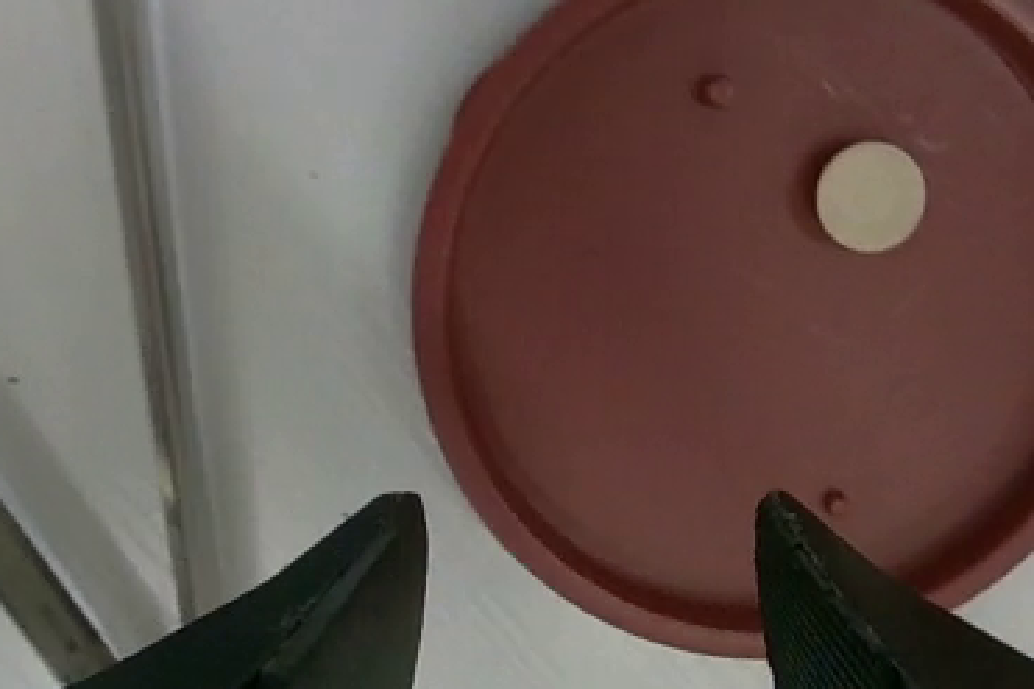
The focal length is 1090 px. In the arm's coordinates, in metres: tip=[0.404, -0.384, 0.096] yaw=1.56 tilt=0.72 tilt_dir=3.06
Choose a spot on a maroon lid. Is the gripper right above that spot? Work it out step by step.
Maroon lid: at (661, 344)
Spot straight below the gripper: (562, 420)
Offset right in the picture ~ 0.021 m
Offset up in the picture ~ 0.015 m
Picture right, in the arm's axes = (cos(yaw), sin(yaw)) = (cos(1.56), sin(1.56)) = (0.011, 1.000)
Picture up, in the arm's axes = (-sin(yaw), cos(yaw)) = (-1.000, 0.011)
Move = offset right * picture right + offset up * picture up = 0.021 * (0.011, 1.000) + 0.015 * (-1.000, 0.011) = (-0.015, 0.021) m
Target = tip + move = (0.404, -0.384) + (-0.015, 0.021) = (0.389, -0.363) m
Length of the move = sqrt((-0.015)**2 + 0.021**2) = 0.026 m
Lined up (within 0.02 m)? 0.026 >= 0.02, so no
